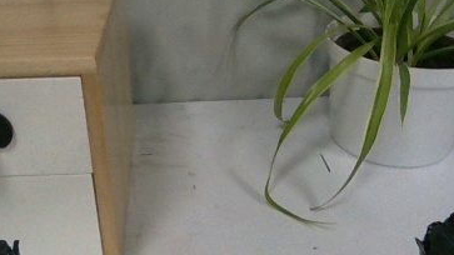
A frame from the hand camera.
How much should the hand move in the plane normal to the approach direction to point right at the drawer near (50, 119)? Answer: 8.3 cm to the left, 9.8 cm down
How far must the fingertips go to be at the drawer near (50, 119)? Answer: Around 26.3 cm
